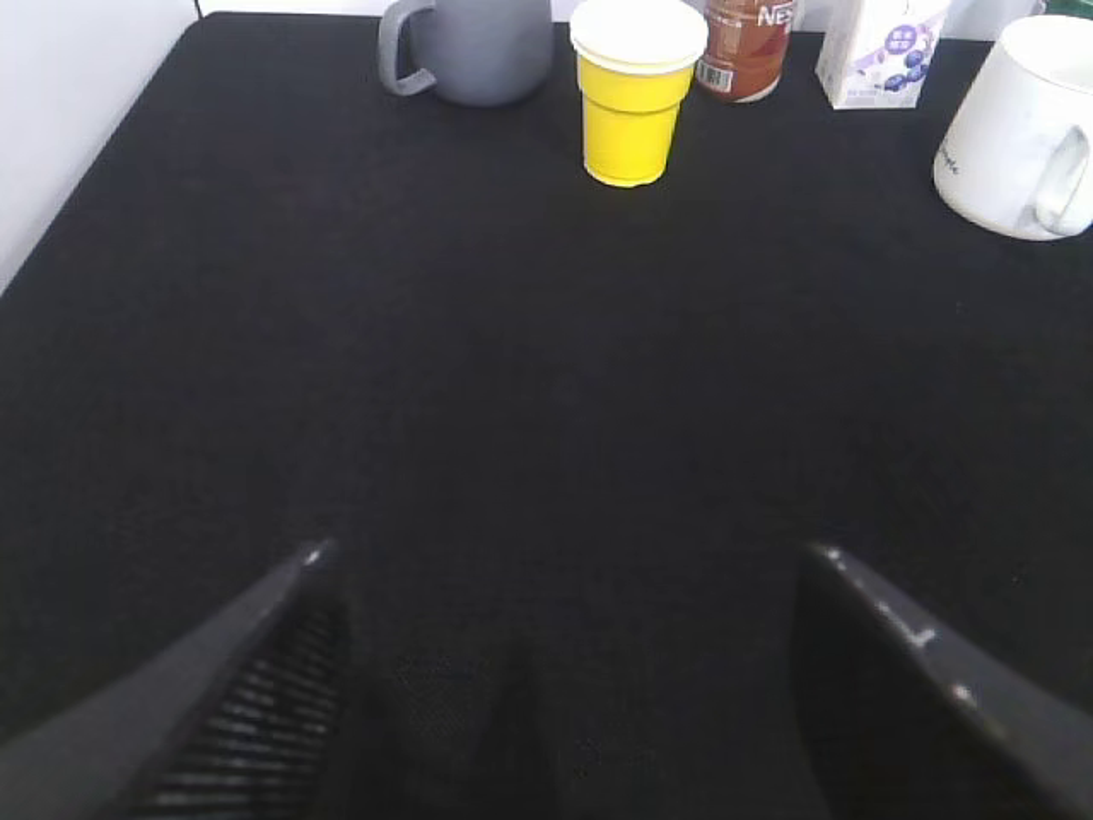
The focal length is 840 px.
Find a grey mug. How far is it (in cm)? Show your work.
Location: (468, 48)
Edges: (378, 53), (552, 53)
Apparent size = 552 - 378 = 174 px
Real size ≈ 11.1 cm
Depth = focal length * real size / apparent size = 840 * 11.1 / 174 = 53.6 cm
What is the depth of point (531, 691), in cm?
28.1
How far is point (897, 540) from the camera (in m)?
0.323
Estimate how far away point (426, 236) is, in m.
0.443
